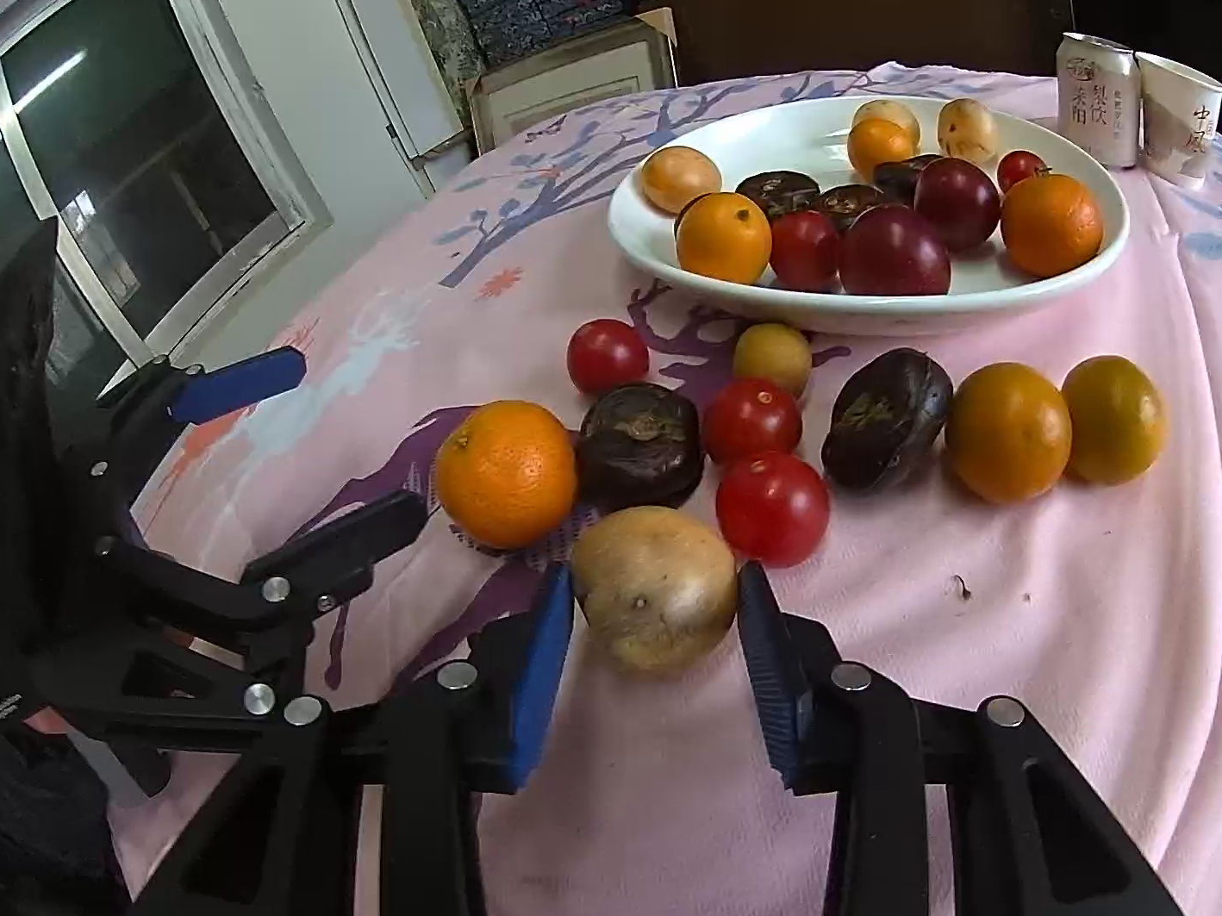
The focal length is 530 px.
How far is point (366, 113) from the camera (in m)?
1.058
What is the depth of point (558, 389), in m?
0.215
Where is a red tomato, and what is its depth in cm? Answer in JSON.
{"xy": [770, 499], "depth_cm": 12.4}
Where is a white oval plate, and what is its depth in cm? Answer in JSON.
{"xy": [804, 137], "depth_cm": 29.7}
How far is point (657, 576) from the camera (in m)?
0.111
